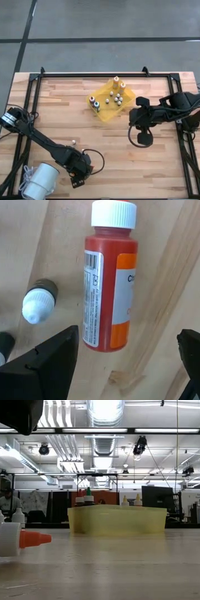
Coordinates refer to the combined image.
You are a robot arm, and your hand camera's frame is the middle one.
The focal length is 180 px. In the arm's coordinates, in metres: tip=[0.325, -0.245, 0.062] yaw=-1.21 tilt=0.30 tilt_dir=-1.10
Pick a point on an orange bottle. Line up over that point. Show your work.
Orange bottle: pixel (108, 279)
Going straight down, the gripper lands at: (123, 325)
Offset right in the picture: about -0.010 m
Offset up in the picture: about 0.031 m
Picture right, in the arm's axes = (cos(yaw), sin(yaw)) = (cos(-1.21), sin(-1.21)) = (0.353, -0.936)
Picture up, in the arm's axes = (-sin(yaw), cos(yaw)) = (0.936, 0.353)
Move = offset right * picture right + offset up * picture up = -0.010 * (0.353, -0.936) + 0.031 * (0.936, 0.353) = (0.025, 0.020) m
New position = tip + move = (0.325, -0.245) + (0.025, 0.020) = (0.350, -0.225) m
Length of the move = sqrt(0.025^2 + 0.020^2) = 0.032 m
Already lined up (within 0.02 m)? 0.032 >= 0.02, so no
